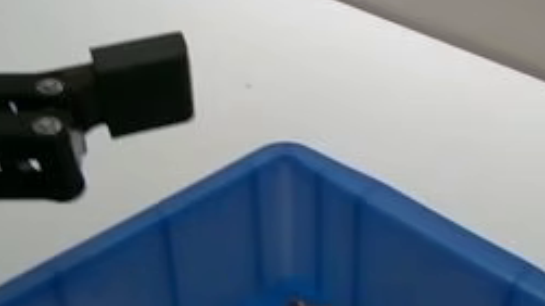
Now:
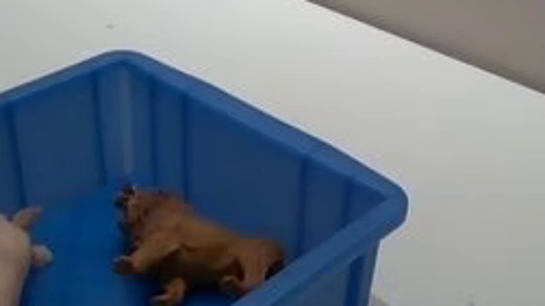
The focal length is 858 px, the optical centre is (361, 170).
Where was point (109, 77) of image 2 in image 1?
[269, 173]
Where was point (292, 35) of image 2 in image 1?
[446, 93]
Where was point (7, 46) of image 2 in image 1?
hidden
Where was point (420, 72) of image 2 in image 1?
out of view
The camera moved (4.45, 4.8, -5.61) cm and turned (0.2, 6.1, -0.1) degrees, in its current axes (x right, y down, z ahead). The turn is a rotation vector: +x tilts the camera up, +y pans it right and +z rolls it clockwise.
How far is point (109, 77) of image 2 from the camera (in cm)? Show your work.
Same point in image 1: (269, 173)
Lens distortion: small
Without the rotation = (269, 173) rotated by (-0.2, -6.1, 0.1) degrees = (175, 176)
Parallax in y = 176 - 77 = 99 px
Pixels from centre = 176 - 170 = 6 px
Depth = (focal length * move down - pixels from centre * move ahead) / parallax = (858 * 4.8 - 6 * (-5.61)) / 99 = (4118.4 - (-33.66)) / 99 = 4152.06 / 99 = 41.9 cm
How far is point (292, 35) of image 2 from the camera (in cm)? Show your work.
Same point in image 1: (446, 93)
Lens distortion: small
Without the rotation = (446, 93) rotated by (-0.2, -6.1, 0.1) degrees = (354, 96)
Parallax in x = 354 - 292 = 62 px
Pixels from centre = 354 - 361 = -7 px
Depth = (focal length * move right - pixels from centre * move ahead) / parallax = (858 * 4.45 - (-7) * (-5.61)) / 62 = (3818.1 - 39.27) / 62 = 3778.83 / 62 = 60.9 cm
